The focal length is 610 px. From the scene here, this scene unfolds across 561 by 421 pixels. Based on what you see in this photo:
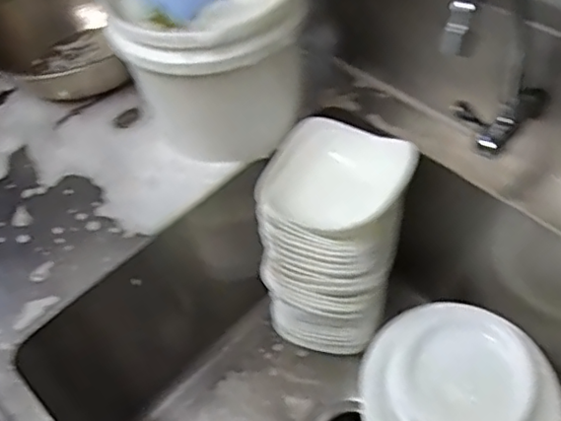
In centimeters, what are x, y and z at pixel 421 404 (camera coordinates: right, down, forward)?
(16.2, 22.1, 71.0)

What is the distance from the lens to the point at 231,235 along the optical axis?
832 millimetres

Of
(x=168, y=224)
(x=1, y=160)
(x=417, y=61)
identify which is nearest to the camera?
(x=168, y=224)

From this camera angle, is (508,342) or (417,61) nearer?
(508,342)

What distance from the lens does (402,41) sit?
0.86 m

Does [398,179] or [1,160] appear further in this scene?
[1,160]

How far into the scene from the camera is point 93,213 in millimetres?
718

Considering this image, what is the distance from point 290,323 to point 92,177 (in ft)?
1.06

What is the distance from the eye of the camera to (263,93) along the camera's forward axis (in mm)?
689

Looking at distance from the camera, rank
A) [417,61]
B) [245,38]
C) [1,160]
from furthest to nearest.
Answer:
[417,61], [1,160], [245,38]

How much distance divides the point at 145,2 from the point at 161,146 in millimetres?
169

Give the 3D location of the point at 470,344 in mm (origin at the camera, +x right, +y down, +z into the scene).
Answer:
(224, 156, 721)

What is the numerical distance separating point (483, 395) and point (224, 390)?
0.36 m

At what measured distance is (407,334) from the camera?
75.3cm

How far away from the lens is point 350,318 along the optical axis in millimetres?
780

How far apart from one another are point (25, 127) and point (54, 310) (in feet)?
0.94

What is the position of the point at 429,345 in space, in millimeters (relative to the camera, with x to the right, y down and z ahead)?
(178, 160, 735)

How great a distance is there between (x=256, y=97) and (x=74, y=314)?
1.000ft

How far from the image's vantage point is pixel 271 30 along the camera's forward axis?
0.63m

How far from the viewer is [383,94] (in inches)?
30.83

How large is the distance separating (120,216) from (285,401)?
1.259 ft

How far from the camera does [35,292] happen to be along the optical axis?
2.165 feet

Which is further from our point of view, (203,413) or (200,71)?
(203,413)
